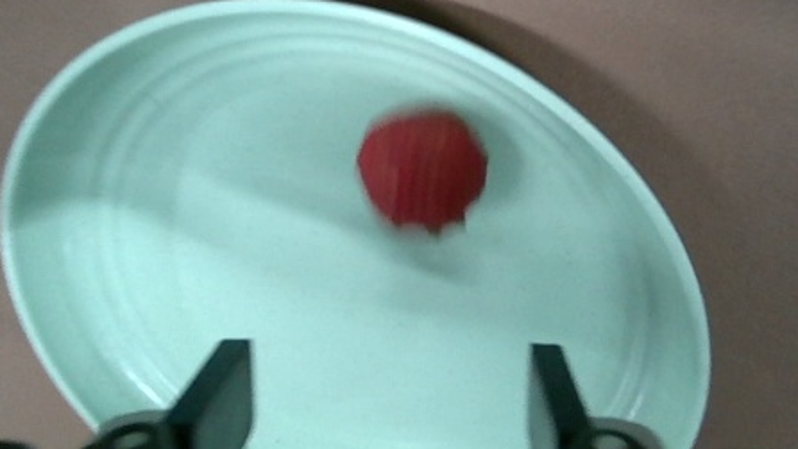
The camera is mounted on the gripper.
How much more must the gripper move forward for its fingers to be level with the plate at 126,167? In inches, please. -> 1.6 in.
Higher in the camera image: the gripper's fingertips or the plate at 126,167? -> The plate at 126,167.
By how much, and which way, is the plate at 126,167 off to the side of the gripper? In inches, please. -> Left: 3.1 in.
